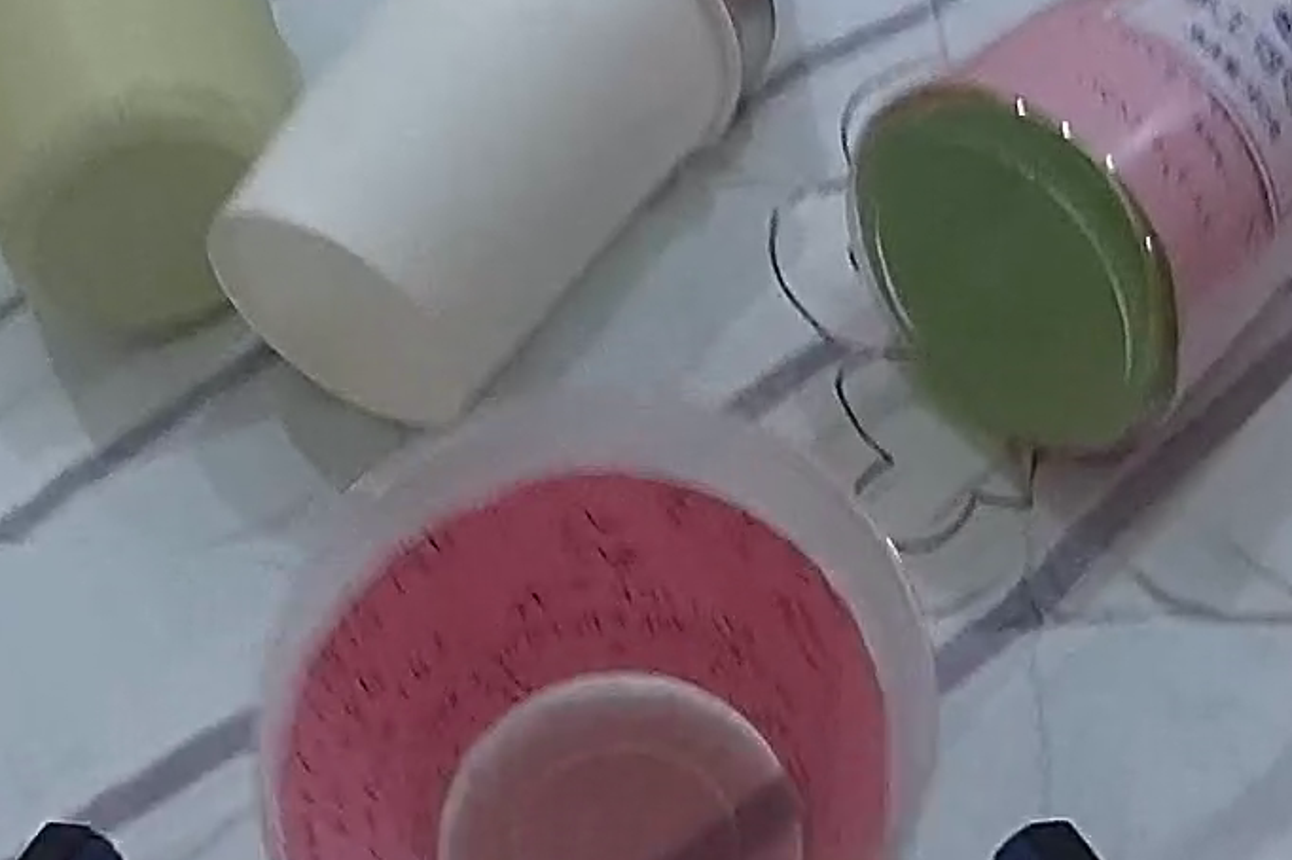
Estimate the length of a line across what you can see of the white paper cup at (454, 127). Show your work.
Physical span ≈ 5.7 cm
Endpoints: (351, 48), (607, 244)
Span in pixels = √((607 − 351)² + (244 − 48)²) = 322 px
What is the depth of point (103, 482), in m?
0.214
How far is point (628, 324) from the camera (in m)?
0.217
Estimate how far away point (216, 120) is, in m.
0.196
